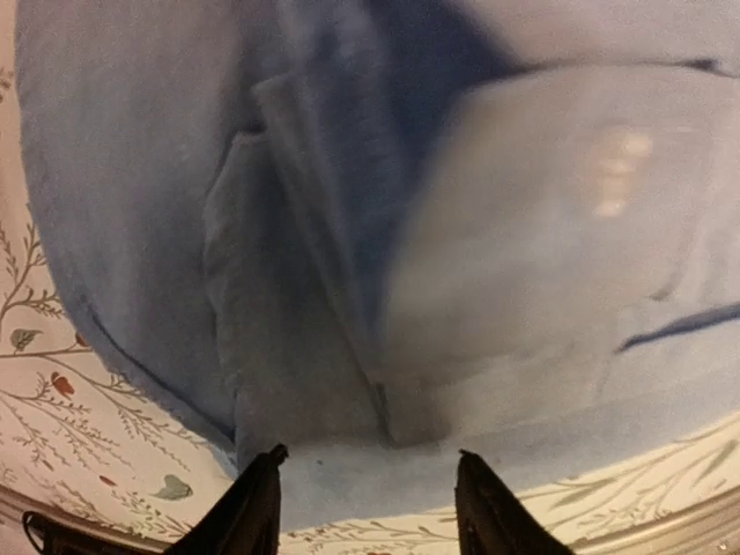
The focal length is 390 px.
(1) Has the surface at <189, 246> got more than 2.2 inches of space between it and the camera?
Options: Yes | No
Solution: Yes
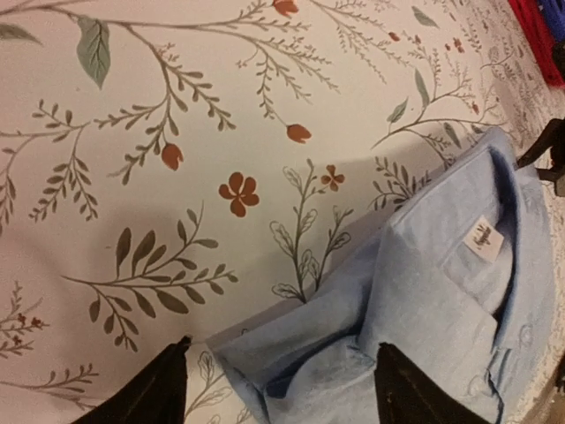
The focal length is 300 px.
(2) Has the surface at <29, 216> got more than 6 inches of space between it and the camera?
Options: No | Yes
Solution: No
